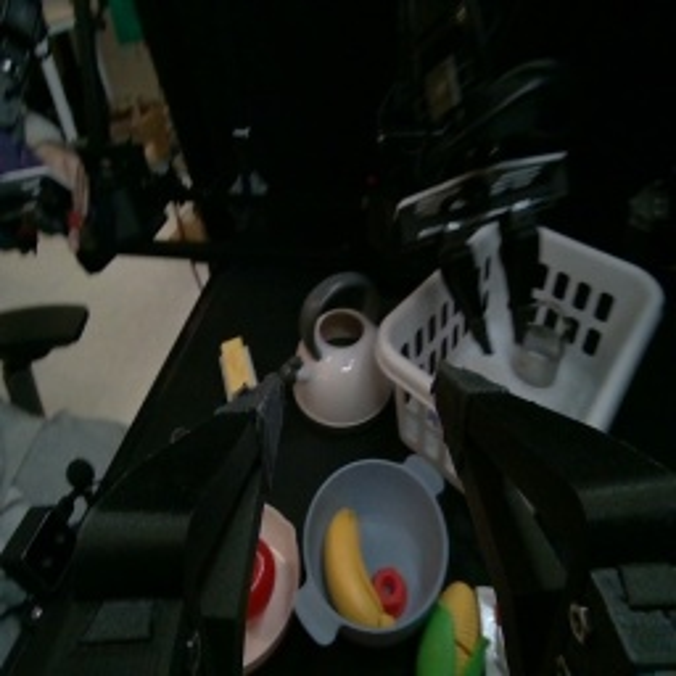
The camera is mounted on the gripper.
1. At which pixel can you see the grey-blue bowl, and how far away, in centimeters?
<371, 542>, 40 centimetres
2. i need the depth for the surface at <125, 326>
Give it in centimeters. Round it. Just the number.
169
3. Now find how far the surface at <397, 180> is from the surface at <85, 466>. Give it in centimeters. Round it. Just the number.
49
